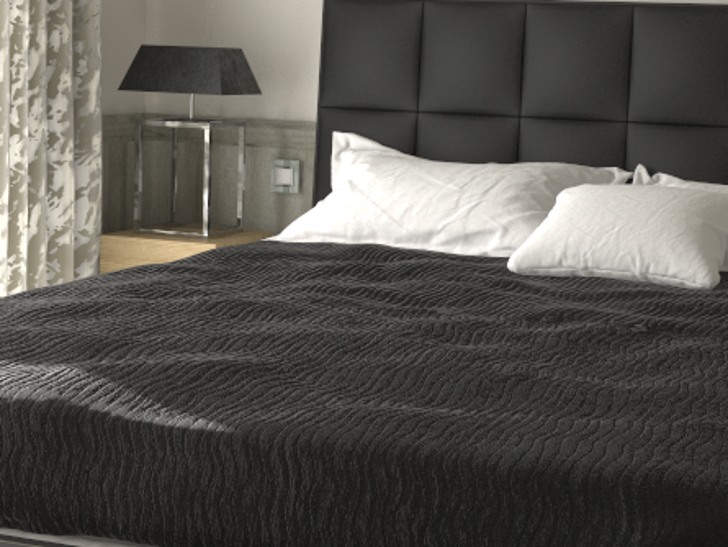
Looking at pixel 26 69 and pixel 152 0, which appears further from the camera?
pixel 152 0

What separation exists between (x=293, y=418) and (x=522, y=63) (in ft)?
9.29

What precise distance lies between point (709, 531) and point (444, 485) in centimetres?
43

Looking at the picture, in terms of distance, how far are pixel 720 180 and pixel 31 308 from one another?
2.43 meters

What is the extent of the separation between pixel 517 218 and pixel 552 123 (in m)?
0.62

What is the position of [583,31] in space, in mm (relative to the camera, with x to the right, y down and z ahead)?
(769, -848, 4943)

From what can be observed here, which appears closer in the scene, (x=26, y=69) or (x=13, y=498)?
(x=13, y=498)

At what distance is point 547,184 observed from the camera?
472cm

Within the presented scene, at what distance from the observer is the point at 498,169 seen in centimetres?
478

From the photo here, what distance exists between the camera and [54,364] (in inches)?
116

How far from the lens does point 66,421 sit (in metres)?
2.61

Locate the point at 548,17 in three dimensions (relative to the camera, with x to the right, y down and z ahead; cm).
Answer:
(66, -91, 501)

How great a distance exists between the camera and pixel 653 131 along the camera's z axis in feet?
16.0

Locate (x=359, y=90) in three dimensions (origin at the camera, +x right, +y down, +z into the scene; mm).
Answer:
(-17, -678, 5320)

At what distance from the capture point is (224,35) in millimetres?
5679

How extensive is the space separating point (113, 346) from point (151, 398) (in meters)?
0.48

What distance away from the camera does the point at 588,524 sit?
222cm

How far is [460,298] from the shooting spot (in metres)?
3.71

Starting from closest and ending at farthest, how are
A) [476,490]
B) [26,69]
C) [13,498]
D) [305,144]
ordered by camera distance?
[476,490], [13,498], [26,69], [305,144]

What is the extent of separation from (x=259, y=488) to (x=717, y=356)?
107 centimetres

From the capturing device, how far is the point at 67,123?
17.0 ft

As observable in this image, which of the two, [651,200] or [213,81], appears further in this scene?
[213,81]

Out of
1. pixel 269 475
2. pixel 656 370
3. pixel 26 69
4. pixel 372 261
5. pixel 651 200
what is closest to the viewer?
pixel 269 475
